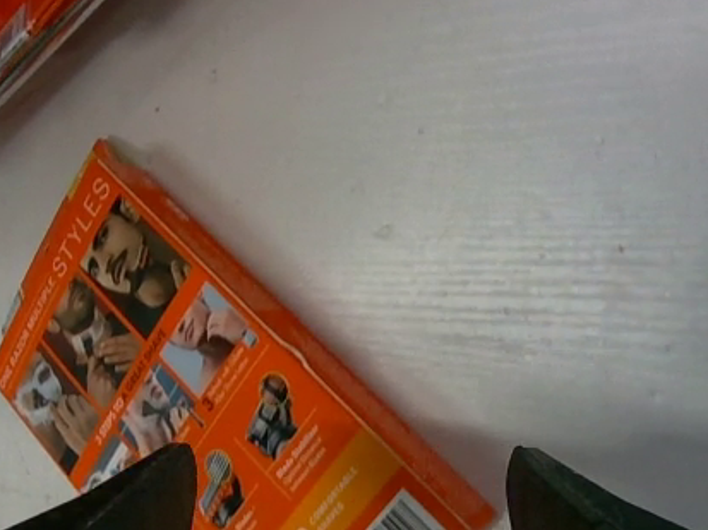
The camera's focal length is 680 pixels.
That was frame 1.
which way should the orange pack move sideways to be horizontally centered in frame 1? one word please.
right
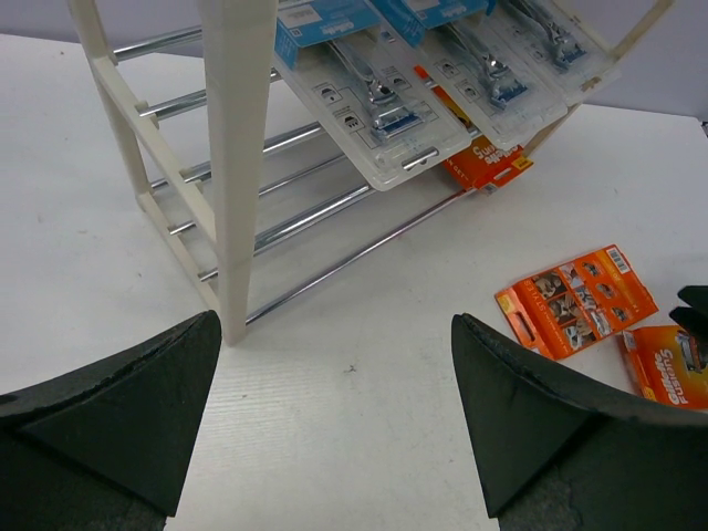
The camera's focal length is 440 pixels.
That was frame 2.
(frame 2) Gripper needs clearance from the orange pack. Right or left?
left
